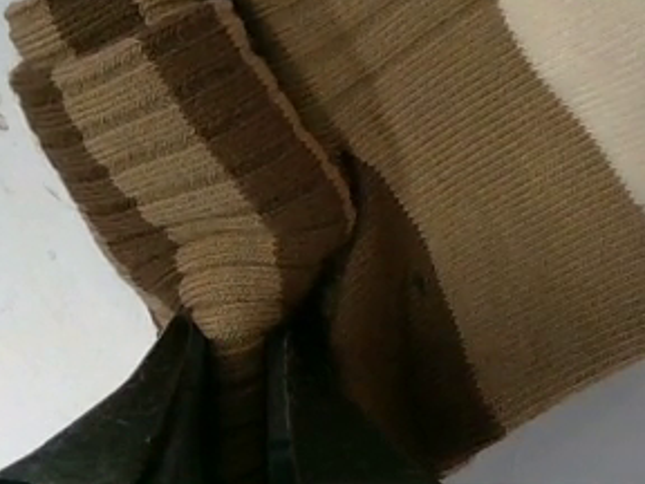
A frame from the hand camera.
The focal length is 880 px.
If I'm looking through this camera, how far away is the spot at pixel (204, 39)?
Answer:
It's about 11.8 centimeters away.
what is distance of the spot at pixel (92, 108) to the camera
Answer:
Approximately 11.9 centimeters.
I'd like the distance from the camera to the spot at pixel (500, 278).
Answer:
12.0 centimeters.
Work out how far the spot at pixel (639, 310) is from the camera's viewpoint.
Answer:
Its depth is about 11.3 centimeters.
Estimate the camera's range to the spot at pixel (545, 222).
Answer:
Looks like 11.5 centimeters.
